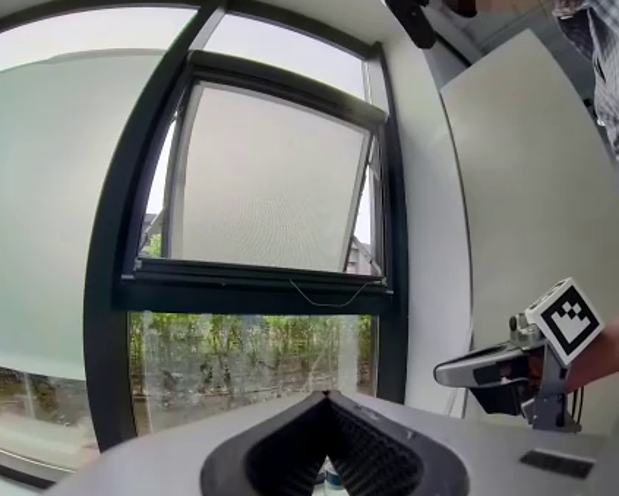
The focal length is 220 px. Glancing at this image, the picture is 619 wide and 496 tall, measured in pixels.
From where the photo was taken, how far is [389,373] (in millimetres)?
702

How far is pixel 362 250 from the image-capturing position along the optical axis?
3.156 feet

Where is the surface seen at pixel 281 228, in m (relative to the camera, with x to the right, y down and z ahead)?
(-0.107, -0.074, 0.854)

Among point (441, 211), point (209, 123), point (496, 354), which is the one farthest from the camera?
point (209, 123)

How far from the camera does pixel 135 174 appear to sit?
502 mm

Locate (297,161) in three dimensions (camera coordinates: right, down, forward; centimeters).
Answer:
(-4.9, -35.5, 90.0)

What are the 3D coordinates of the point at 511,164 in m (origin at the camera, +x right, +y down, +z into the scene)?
(0.535, -0.251, 0.463)

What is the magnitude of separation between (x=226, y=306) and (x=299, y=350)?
333mm

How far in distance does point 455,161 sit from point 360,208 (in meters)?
0.461

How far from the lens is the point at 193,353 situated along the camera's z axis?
599 millimetres

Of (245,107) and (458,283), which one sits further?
(245,107)

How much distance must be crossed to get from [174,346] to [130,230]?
0.361 metres

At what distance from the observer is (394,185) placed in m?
0.857

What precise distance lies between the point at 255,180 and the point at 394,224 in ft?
1.807

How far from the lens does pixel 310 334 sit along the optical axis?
0.763 metres

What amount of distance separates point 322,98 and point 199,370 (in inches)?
44.39

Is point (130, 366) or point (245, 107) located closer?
point (130, 366)

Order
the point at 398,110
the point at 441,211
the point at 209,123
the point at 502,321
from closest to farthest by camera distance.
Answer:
the point at 502,321
the point at 441,211
the point at 209,123
the point at 398,110

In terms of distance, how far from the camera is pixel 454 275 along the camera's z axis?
59.1 cm

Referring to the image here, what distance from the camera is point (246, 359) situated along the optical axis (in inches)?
26.05

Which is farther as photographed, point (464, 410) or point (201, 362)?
point (201, 362)

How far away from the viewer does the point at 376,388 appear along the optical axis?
0.742 meters

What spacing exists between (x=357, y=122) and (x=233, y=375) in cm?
113.9
